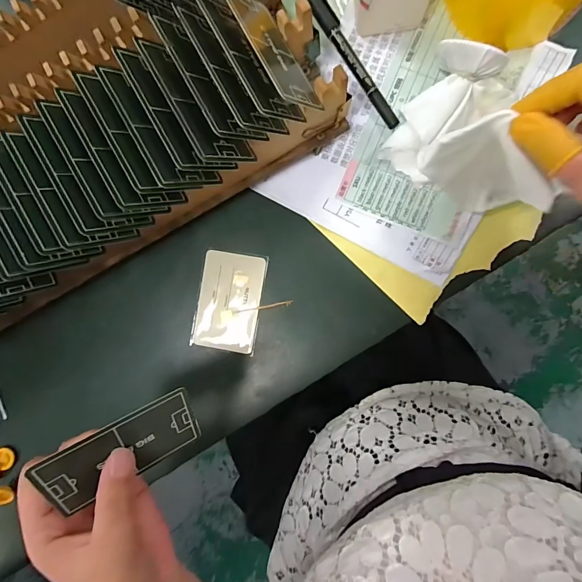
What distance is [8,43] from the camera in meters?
0.259

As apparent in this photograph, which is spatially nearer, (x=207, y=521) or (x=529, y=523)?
(x=529, y=523)

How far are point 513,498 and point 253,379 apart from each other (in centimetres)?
20.1

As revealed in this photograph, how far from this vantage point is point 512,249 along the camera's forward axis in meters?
0.297

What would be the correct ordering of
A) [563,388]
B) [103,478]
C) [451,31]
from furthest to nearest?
[563,388], [451,31], [103,478]

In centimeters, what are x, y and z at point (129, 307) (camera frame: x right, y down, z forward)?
(-14.2, 1.4, 31.6)

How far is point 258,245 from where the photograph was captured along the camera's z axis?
0.314m

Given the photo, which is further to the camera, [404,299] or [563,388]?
[563,388]

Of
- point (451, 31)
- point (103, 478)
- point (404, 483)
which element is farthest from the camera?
point (404, 483)

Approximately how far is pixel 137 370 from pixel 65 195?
16.6 cm

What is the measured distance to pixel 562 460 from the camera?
15.35 inches

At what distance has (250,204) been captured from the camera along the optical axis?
314mm

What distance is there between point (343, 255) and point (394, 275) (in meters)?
0.046

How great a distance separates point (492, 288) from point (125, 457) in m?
1.052

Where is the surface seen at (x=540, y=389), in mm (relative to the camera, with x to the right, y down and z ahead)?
(706, 280, 1019)

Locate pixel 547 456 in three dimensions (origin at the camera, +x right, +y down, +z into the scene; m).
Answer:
(0.262, 0.169, 0.368)

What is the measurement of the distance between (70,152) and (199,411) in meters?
0.224

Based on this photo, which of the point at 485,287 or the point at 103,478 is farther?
the point at 485,287

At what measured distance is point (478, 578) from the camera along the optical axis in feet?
0.657

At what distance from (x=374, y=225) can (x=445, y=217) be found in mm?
58

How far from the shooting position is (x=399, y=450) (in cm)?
36.0

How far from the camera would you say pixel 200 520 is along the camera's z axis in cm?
108.8

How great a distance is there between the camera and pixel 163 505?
1.021 metres
